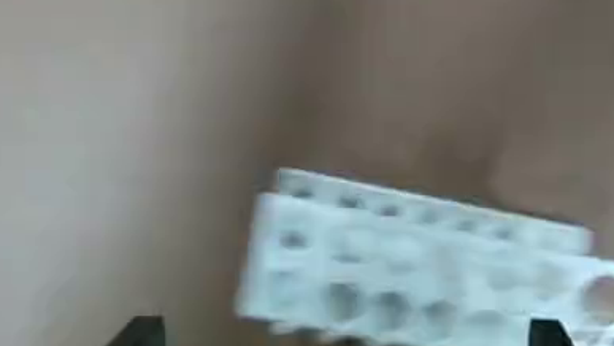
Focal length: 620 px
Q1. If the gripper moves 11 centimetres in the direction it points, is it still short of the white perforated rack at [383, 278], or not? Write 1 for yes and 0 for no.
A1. 1

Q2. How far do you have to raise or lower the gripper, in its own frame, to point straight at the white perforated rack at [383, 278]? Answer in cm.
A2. 5.6 down

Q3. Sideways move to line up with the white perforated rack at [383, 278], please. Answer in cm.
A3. 0.5 right

